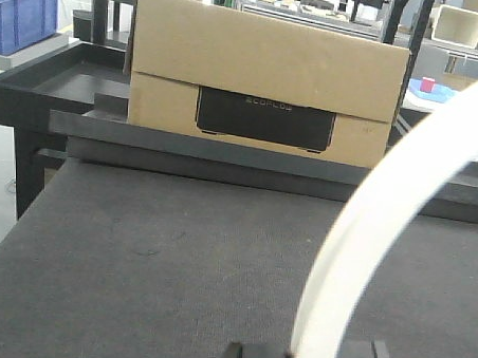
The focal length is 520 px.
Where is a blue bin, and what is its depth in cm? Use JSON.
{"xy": [8, 23], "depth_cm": 135.3}
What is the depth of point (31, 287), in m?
0.59
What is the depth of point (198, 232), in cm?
77.1
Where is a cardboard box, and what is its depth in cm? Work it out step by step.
Location: (222, 74)
Opposite edges: (133, 56), (394, 107)
Size in pixels = sqrt((394 - 133)^2 + (107 - 56)^2) = 266 px
Physical size: about 44.9 cm
Distance from the camera = focal length * physical size / size in pixels = 520 * 44.9 / 266 = 87.8 cm
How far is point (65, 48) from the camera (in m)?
1.60
